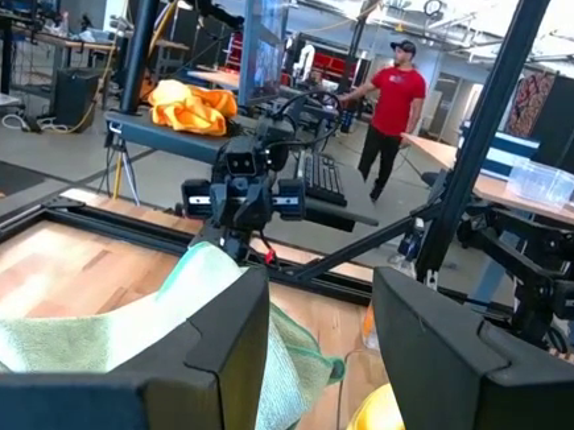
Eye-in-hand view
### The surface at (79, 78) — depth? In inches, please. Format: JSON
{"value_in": 176.0}

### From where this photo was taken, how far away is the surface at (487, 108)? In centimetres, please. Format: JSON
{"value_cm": 70.0}

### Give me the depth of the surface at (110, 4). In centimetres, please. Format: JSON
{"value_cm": 510.6}

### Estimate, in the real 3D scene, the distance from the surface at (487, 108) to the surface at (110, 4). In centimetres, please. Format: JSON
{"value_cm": 558.8}

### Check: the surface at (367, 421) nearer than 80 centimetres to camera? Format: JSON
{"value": true}

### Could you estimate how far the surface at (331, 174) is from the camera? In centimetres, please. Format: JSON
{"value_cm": 145.3}

